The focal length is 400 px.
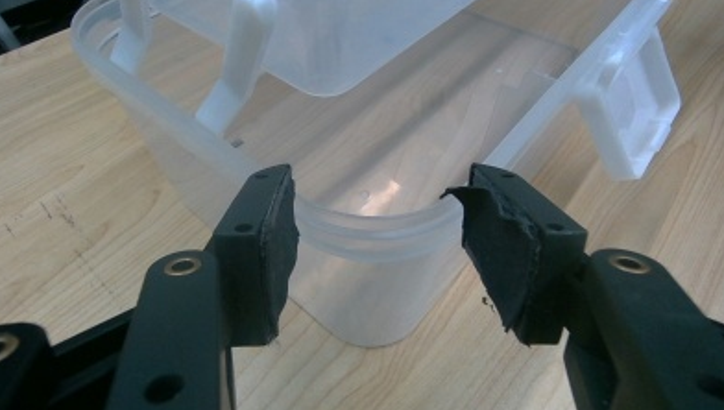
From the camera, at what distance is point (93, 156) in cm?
26.3

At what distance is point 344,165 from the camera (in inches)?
10.09

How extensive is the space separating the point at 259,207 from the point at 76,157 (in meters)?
0.247

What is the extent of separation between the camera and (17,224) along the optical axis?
8.99 inches

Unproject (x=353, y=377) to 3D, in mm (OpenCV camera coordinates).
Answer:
(-4, 77, 177)

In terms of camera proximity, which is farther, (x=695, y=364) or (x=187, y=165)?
(x=187, y=165)

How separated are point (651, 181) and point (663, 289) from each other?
0.222 metres

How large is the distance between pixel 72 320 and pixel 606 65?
26.5 centimetres

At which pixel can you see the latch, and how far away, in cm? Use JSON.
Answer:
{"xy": [636, 106], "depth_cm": 18.1}

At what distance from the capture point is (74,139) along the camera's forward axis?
0.897ft

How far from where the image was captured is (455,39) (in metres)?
0.345

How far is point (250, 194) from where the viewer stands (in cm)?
9.2

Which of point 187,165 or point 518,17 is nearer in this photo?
point 187,165

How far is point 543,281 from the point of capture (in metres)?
0.080

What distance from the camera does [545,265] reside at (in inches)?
3.08

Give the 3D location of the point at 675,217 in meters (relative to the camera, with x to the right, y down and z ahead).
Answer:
(0.179, 0.007, 0.231)

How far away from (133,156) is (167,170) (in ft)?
0.174

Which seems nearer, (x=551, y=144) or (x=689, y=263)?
(x=689, y=263)
